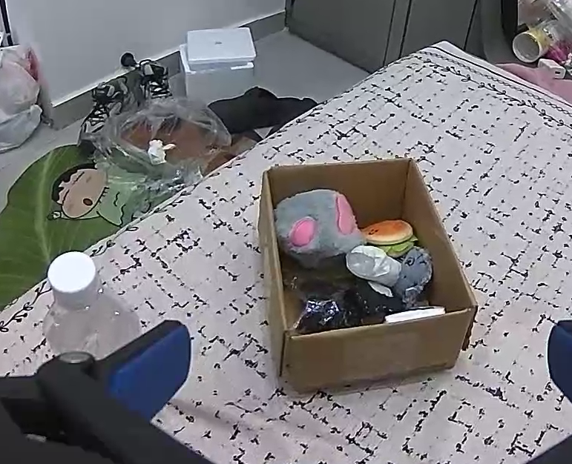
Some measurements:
Question: If you measured straight from the spot at (x=410, y=247) to the spot at (x=283, y=335) with a ruler, what would you get? A rough figure will do. Reply in plain English.
Answer: The distance is about 18 centimetres.

Question: Estimate how far the spot at (x=115, y=160) lies from the spot at (x=115, y=110) in the physical scene. A rough figure will do. Reply in plain English.
Answer: That's roughly 15 centimetres.

Question: What's the z-distance of the spot at (x=407, y=433) from the camera? A rough figure will do. Reply in plain English.
Answer: It's about 44 centimetres away.

Question: The spot at (x=115, y=160) or the spot at (x=383, y=406): which one is farther away from the camera? Reply in plain English.
Answer: The farther one is the spot at (x=115, y=160).

Question: Compare the spot at (x=115, y=110) with the spot at (x=215, y=222): which one is closer to the camera? Reply in plain English.
Answer: The spot at (x=215, y=222), by the look of it.

Question: If you measured from the camera, would the spot at (x=410, y=247) or the spot at (x=283, y=335) be closer? Reply in plain English.
Answer: The spot at (x=283, y=335).

Question: Now find how far the spot at (x=215, y=222) is from the spot at (x=383, y=406). A rough figure will do. Reply in plain English.
Answer: Roughly 27 centimetres.

